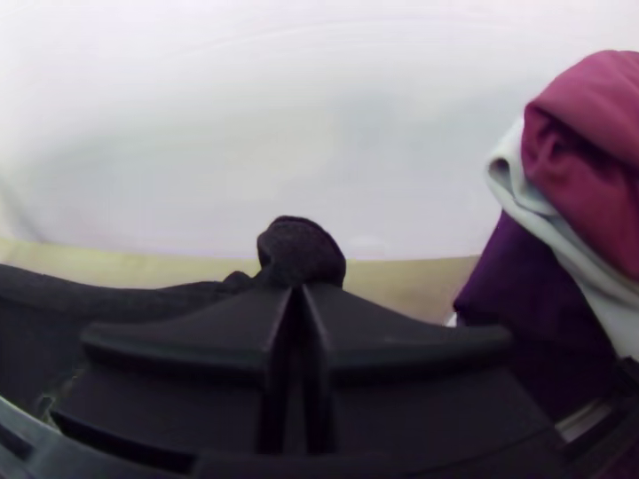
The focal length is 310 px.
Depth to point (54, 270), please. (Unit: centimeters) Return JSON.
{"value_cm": 31.5}
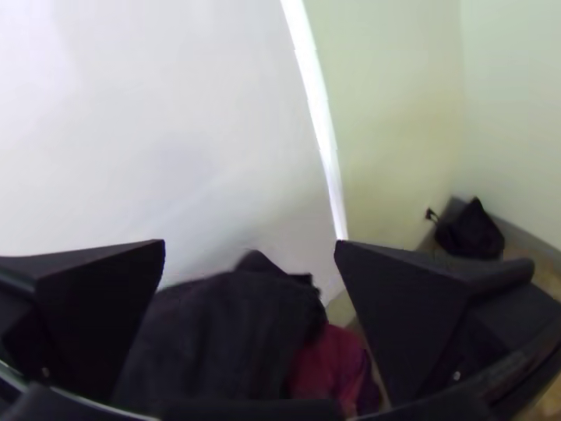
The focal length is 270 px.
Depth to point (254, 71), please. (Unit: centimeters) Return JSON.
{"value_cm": 36.6}
